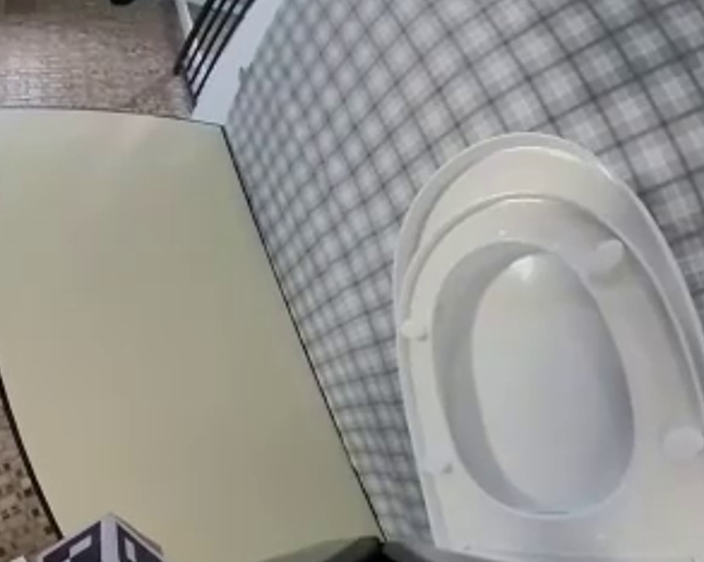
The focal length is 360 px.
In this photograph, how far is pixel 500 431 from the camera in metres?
0.428

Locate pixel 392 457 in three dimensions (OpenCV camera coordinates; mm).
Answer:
(117, 506, 959)

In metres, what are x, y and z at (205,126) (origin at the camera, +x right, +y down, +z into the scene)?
(-0.546, -0.597, 1.332)

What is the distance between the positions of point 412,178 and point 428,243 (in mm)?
331

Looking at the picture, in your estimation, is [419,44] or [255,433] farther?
[255,433]

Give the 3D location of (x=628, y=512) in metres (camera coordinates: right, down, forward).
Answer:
(0.284, 0.222, 0.261)

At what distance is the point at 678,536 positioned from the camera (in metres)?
0.224

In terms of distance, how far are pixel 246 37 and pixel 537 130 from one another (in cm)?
270.4

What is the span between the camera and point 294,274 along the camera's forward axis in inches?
46.85

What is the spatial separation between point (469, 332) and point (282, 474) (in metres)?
0.813

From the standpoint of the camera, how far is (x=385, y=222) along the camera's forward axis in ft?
2.714

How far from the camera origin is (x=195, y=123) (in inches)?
51.49

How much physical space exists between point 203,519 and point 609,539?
902 mm

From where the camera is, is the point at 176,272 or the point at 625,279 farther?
the point at 176,272

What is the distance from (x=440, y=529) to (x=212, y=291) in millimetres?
918

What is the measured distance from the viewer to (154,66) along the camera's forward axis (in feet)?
10.729

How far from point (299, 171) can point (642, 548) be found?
109.8cm

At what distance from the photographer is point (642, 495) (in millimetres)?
255

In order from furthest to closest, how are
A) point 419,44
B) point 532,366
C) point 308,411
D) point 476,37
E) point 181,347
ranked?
point 308,411 → point 181,347 → point 419,44 → point 476,37 → point 532,366

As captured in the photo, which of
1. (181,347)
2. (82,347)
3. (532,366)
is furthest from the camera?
(181,347)

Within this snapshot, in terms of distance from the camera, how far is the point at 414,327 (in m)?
0.460

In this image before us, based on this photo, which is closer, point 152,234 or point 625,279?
point 625,279

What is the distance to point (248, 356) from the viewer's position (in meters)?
1.078
